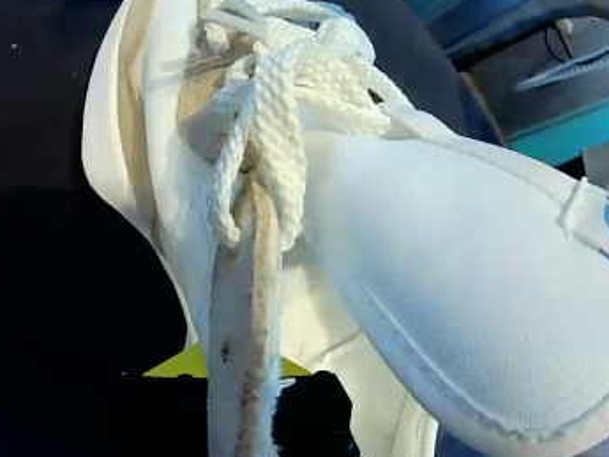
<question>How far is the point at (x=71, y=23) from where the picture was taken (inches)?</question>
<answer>approx. 7.1 inches</answer>
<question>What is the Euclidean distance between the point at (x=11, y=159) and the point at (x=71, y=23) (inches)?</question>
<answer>approx. 4.0 inches</answer>
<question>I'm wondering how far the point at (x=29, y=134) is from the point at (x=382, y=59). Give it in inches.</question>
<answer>approx. 12.6 inches</answer>
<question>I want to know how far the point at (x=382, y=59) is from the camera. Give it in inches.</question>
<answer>approx. 13.5 inches</answer>
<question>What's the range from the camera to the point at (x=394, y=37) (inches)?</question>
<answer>approx. 14.4 inches</answer>
